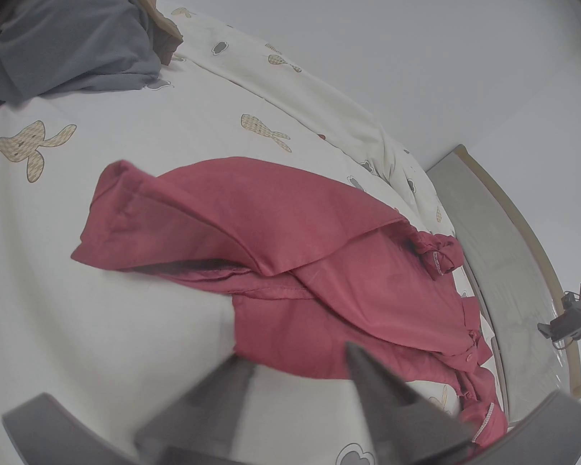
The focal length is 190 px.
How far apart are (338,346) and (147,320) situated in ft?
0.335

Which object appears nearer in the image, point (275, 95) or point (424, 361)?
point (424, 361)

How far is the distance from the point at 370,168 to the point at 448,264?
11.17 inches

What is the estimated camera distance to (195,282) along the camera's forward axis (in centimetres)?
8.1

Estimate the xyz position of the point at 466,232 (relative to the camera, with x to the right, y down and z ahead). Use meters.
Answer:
(0.921, -0.020, 0.739)

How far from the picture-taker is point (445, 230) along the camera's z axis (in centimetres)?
48.0

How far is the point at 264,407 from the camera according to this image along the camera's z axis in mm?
66

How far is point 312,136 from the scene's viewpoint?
346mm

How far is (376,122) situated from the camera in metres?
0.394

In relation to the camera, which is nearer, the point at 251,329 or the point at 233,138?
the point at 251,329

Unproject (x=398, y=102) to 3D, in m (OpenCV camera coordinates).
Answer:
(0.524, -0.660, 0.744)

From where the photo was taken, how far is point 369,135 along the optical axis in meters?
0.394

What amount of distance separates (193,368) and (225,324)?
25 mm

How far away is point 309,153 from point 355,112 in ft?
0.735

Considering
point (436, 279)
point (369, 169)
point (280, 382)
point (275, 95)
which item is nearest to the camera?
point (280, 382)

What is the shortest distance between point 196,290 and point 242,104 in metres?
0.289

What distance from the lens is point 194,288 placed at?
82 millimetres

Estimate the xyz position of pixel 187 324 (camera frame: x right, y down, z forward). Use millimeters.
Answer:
(-48, 41, 74)

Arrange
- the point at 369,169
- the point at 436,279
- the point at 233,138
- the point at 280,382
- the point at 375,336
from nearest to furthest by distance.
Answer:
the point at 280,382 < the point at 375,336 < the point at 233,138 < the point at 436,279 < the point at 369,169

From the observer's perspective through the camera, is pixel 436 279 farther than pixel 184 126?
Yes

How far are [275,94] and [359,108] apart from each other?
19.5 centimetres

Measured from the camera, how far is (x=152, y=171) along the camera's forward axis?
0.108 meters

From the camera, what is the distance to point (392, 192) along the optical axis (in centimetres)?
43.9
